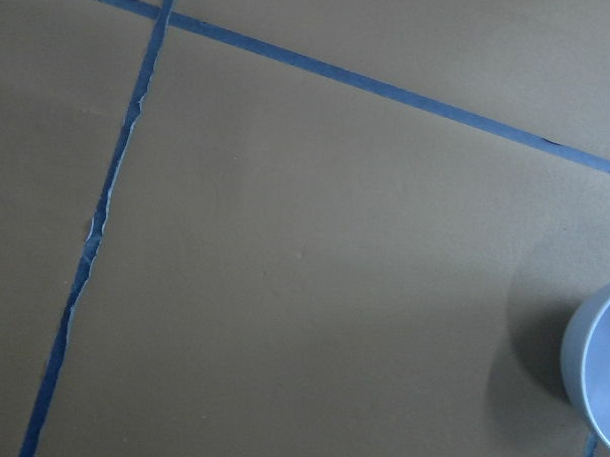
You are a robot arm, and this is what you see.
- depth of the point at [47, 27]
- 32.6cm
- The point at [593, 141] — depth?
- 36.4cm
- Estimate the distance from the camera to the point at [507, 442].
- 34.8cm
- Depth to the point at [420, 338], please.
- 34.5cm
- Please tell me the depth of the point at [203, 5] as seen from the camera.
- 33.7cm
- camera to the point at [117, 123] distance pls
- 32.9cm
- Quick one: depth of the point at [545, 357]?
- 35.4cm
